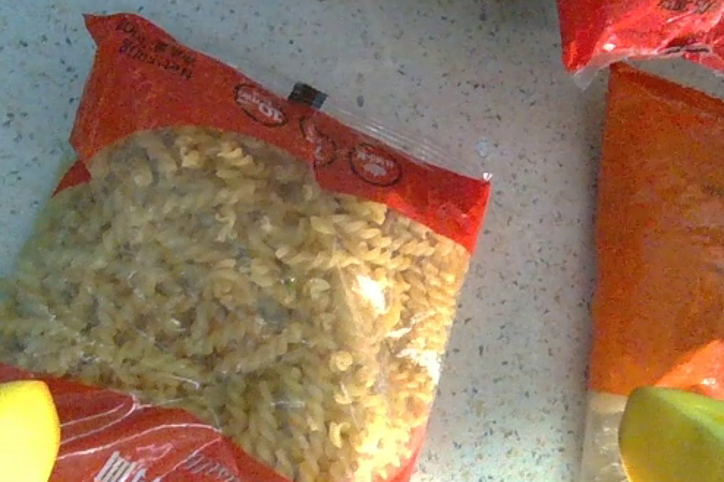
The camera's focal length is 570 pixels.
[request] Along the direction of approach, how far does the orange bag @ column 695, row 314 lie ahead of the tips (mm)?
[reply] approx. 122 mm
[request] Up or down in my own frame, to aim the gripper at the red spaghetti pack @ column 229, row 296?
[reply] down
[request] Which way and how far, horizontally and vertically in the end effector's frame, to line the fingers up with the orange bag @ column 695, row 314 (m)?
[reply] 0.147 m right, 0.072 m down
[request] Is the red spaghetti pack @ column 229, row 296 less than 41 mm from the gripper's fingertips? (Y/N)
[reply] N
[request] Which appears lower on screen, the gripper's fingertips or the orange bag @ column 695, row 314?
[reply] the gripper's fingertips
